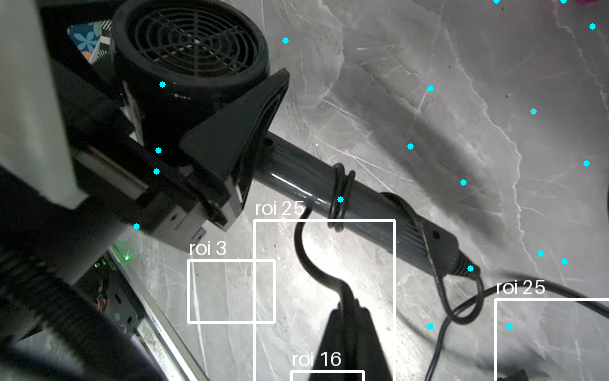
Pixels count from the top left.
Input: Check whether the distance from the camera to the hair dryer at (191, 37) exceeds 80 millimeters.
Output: yep
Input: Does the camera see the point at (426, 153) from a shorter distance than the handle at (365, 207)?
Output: nope
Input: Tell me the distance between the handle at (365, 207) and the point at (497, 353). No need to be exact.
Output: around 186 millimeters
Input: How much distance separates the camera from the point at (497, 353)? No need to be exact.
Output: around 225 millimeters
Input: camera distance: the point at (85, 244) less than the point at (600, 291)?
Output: yep
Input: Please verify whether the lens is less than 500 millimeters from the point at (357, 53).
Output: yep
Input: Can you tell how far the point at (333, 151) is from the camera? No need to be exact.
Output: around 291 millimeters
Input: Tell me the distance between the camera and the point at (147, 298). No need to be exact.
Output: around 427 millimeters
